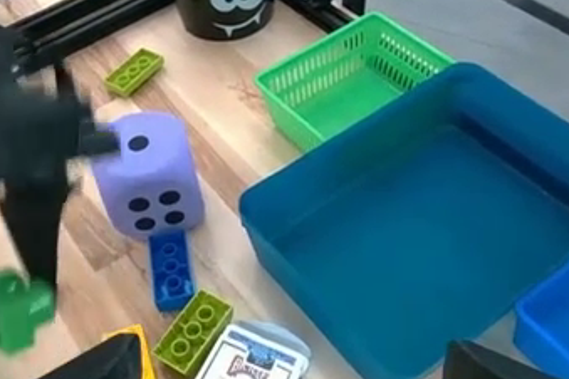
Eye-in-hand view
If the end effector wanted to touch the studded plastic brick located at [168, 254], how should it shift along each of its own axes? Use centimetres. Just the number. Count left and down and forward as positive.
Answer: +7.3, +9.5, +33.2
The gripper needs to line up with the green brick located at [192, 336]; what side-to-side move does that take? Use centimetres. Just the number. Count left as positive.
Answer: +5.0
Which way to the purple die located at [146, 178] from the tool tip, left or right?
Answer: left
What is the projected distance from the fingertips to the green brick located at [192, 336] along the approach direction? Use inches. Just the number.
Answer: 10.9
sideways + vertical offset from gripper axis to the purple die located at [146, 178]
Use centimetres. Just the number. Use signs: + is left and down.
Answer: +8.5, +3.0
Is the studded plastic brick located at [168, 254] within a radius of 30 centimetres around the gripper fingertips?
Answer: No.
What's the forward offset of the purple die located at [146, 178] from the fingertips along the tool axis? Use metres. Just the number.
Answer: 0.320
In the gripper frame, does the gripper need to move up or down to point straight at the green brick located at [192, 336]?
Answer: down
